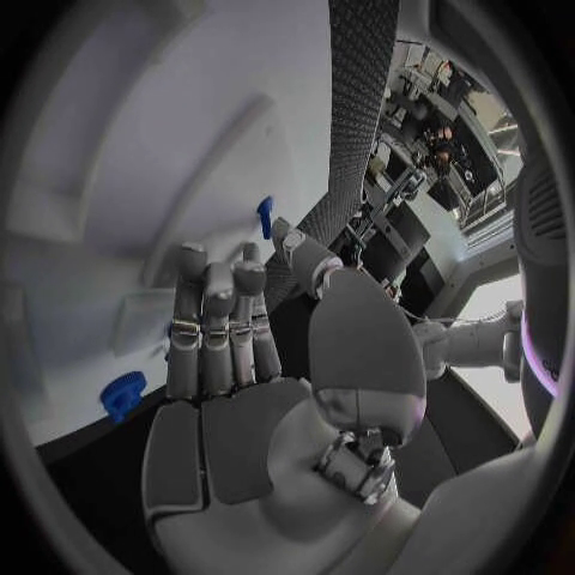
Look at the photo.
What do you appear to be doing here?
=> You seem to be reaching towards the small blue parts on the pale surface, perhaps to pick up or handle one.
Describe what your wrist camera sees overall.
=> A grey robotic hand with several fingers and a thumb fills the lower middle of a round fisheye view. Beside it is a large pale surface with raised shapes and a few blue parts, one of them with a ridged edge. On the right is a cluttered room with equipment and bright windows.
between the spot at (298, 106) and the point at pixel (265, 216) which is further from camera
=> the point at pixel (265, 216)
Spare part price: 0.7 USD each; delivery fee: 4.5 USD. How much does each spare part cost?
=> 0.7 USD
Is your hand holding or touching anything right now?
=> Your fingertips are close to the pale surface and a blue part, but nothing is clearly in your grasp.
